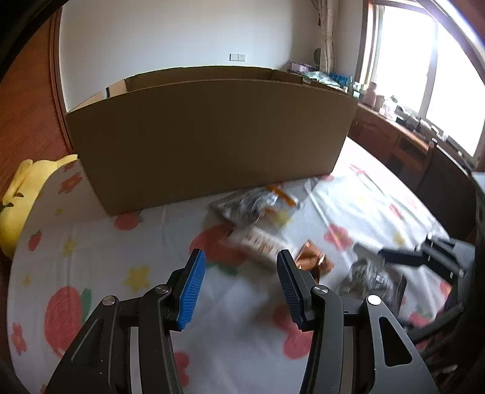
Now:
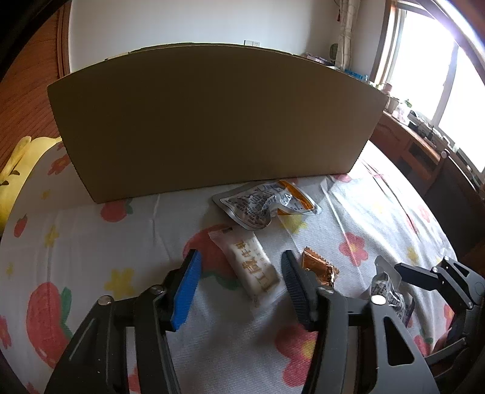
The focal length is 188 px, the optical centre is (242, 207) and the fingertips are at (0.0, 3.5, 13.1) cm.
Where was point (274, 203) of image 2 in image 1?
[261, 204]
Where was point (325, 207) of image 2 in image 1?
[309, 204]
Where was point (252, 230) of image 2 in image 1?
[245, 227]
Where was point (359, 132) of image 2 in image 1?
[335, 137]
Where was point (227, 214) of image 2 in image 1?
[223, 216]
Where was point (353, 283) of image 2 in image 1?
[340, 266]
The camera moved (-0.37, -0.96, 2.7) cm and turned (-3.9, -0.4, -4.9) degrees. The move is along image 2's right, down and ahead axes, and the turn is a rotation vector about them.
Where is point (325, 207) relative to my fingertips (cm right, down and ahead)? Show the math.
Same point in image 1: (309, 204)
Lens distortion: too large to triangulate
Estimated depth ~ 16.1 cm
Right of the camera ~ 7.7 cm
Down from the camera ~ 0.0 cm
From the fingertips = (right, down, depth) - fingertips = (7.7, 0.0, 16.1) - (0.0, 3.5, 13.1) = (7.7, -3.5, 3.0) cm
If I closed now, would that point be between the fingertips? no
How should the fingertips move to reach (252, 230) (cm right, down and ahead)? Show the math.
Same point in image 1: (245, 227)
Lens distortion: small
Without the rotation = (245, 227) rotated by (3.9, 0.4, 4.9) degrees = (245, 214)
Shift in y = 214 - 230 = -16 px
Pixels from centre = 214 - 207 = 7 px
Depth = (focal length * move down - pixels from centre * move ahead) / shift = (188 * (-0.96) - 7 * 2.7) / (-16) = (-180.48 - 18.9) / (-16) = -199.38 / (-16) = 12.5 cm
Right of the camera = (x - centre x) * depth / focal length = (252 - 242) * 12.5 / 188 = 0.7 cm
Down from the camera = (y - centre y) * depth / focal length = (230 - 207) * 12.5 / 188 = 1.5 cm
From the fingertips = (right, down, depth) - fingertips = (0.7, 1.5, 12.5) - (0.0, 3.5, 13.1) = (0.7, -2.0, -0.6) cm
If I closed now, would that point be between the fingertips? no
